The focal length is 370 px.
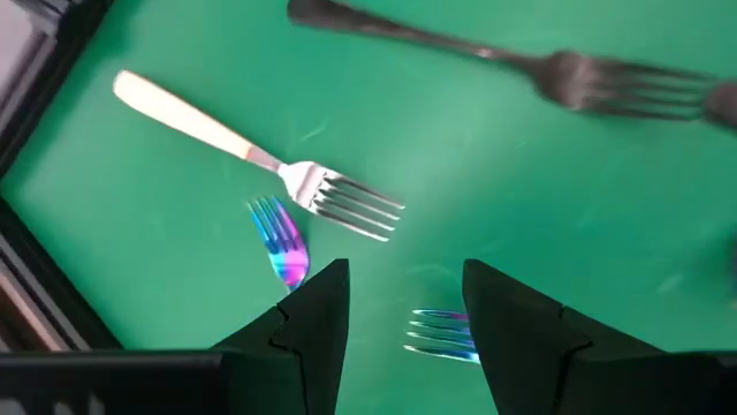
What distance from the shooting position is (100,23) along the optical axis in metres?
0.252

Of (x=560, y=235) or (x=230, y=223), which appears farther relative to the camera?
(x=230, y=223)

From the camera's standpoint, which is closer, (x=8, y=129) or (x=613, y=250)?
(x=613, y=250)

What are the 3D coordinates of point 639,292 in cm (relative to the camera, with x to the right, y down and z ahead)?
(12.5, 3.8, 17.3)

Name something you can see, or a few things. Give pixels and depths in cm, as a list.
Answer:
- cream fork (248, 152): 22.4 cm

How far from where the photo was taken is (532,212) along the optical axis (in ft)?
0.604

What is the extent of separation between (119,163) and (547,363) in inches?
11.19

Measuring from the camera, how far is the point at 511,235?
187 mm

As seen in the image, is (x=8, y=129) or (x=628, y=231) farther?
(x=8, y=129)

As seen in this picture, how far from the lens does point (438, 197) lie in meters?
0.196

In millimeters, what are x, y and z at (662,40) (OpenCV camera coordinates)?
(132, -77, 168)

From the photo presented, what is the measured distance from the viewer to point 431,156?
0.197 metres

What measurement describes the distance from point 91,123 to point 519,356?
0.305m

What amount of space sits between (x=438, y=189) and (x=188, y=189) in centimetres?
15.9

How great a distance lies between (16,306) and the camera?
263 mm

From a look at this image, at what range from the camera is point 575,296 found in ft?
0.590

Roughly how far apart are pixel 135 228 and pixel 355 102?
0.174 meters

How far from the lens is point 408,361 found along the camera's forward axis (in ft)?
0.668
